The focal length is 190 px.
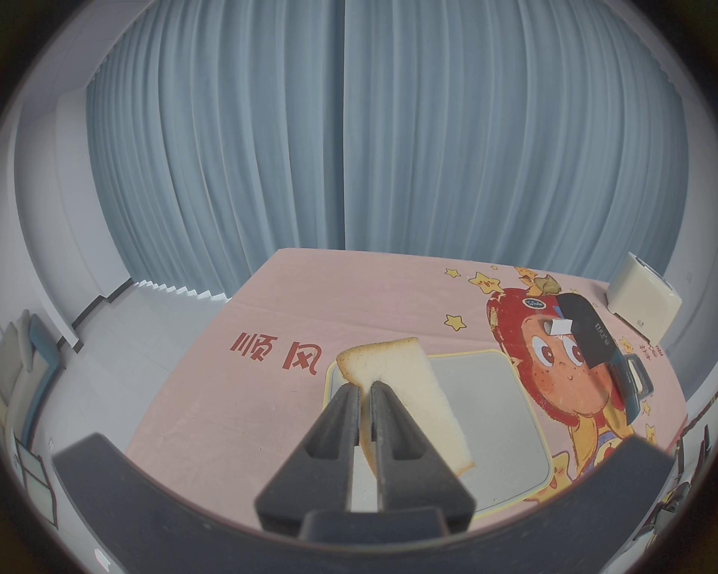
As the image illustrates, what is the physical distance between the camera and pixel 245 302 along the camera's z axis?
0.345 m

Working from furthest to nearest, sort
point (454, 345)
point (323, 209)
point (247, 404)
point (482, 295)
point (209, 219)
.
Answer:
point (209, 219)
point (323, 209)
point (482, 295)
point (454, 345)
point (247, 404)

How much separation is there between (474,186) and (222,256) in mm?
1606

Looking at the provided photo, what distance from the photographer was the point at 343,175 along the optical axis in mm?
816

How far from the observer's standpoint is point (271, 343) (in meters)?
0.271

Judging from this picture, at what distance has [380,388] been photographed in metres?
0.079

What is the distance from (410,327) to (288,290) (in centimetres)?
24.0

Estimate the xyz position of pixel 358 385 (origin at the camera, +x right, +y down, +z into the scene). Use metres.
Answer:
(0.000, 0.047, 0.087)

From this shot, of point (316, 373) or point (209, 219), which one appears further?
point (209, 219)

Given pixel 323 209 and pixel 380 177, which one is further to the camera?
pixel 323 209

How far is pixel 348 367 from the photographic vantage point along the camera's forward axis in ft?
0.302

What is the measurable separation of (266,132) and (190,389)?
1.063m

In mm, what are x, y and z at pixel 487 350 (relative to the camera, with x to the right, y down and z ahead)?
(191, 94, 248)

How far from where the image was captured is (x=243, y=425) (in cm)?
17.3

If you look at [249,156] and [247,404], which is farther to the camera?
[249,156]

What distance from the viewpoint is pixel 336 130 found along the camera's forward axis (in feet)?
2.306

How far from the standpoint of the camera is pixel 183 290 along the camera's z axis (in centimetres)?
158.3

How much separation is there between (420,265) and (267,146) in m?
0.938

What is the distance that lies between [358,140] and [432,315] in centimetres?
79.6

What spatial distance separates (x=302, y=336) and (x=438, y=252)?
3.017 feet

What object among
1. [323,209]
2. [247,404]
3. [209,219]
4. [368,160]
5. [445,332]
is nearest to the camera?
[247,404]

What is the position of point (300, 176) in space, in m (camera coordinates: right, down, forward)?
(-0.280, -0.539, 0.847)

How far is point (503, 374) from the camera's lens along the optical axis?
0.214 meters
